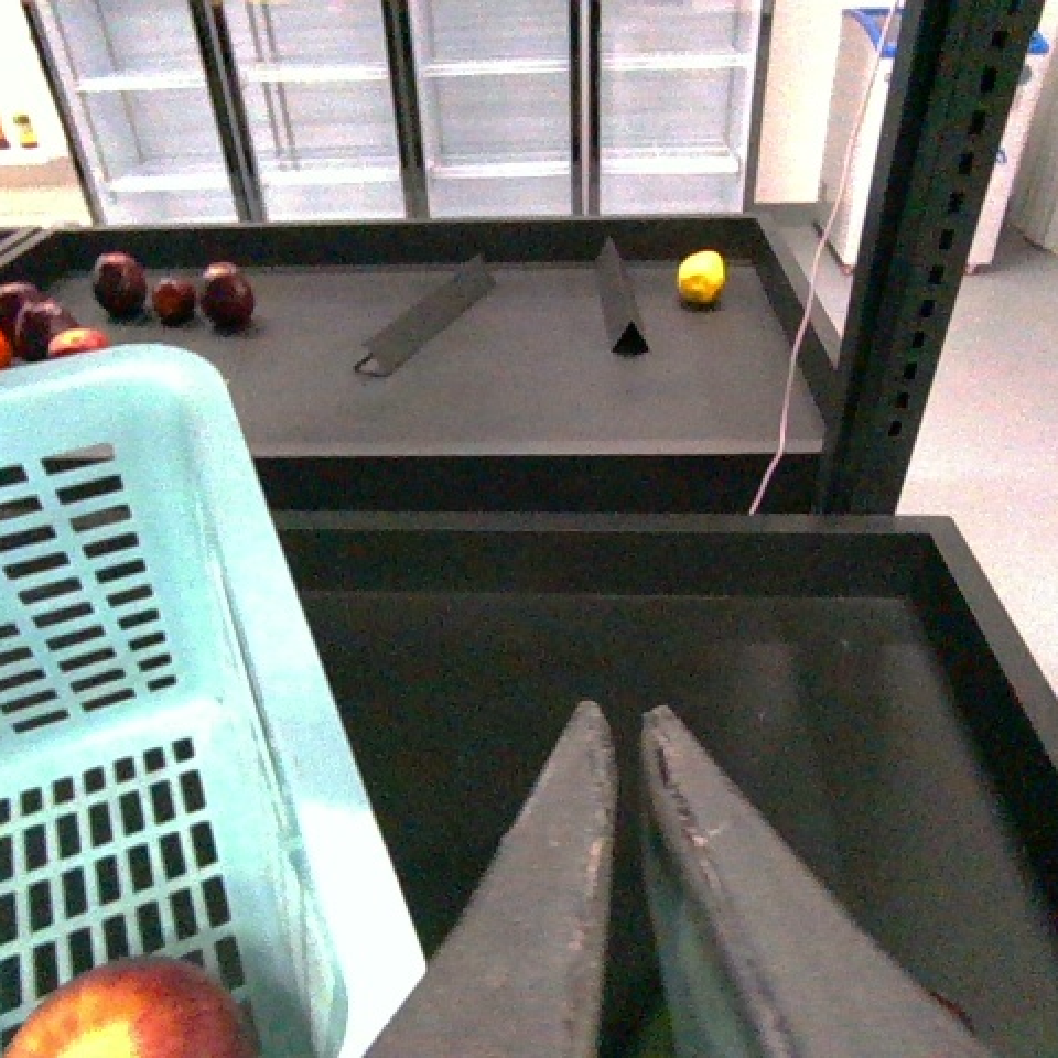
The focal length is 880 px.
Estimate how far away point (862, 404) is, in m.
0.704
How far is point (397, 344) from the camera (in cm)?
113.9
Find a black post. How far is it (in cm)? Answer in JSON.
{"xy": [962, 49], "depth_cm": 53.4}
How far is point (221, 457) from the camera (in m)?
0.299
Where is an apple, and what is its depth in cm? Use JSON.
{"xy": [120, 281], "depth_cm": 127.4}
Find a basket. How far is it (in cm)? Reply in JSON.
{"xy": [100, 770], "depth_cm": 41.8}
